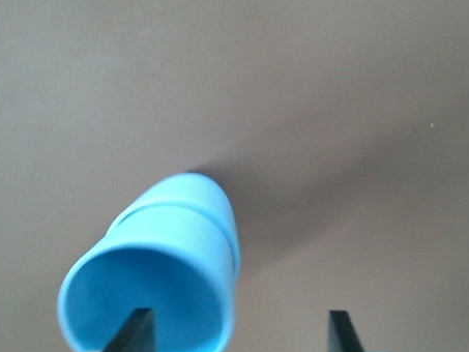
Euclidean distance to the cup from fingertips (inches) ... 2.4
